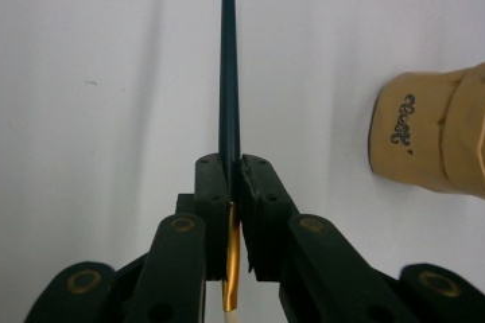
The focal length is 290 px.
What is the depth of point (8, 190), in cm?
17.2
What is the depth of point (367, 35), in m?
0.21
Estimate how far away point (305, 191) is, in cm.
21.0
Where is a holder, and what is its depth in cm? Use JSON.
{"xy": [439, 135], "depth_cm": 16.2}
